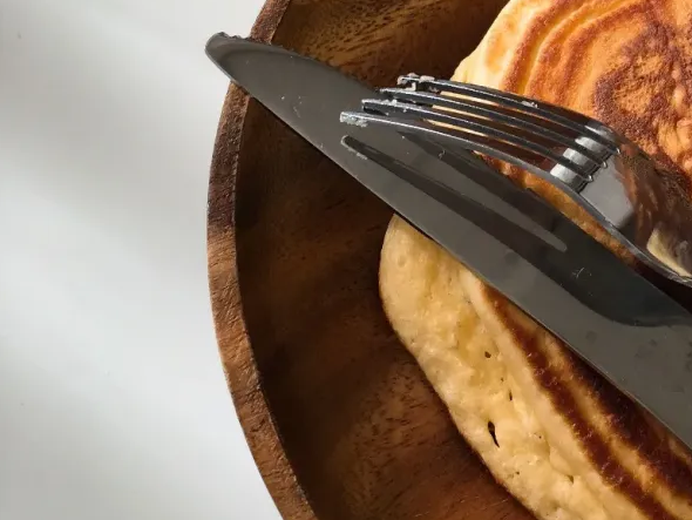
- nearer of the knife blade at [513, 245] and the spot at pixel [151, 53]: the knife blade at [513, 245]
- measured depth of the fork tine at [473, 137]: 324 mm
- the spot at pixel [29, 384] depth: 352 mm
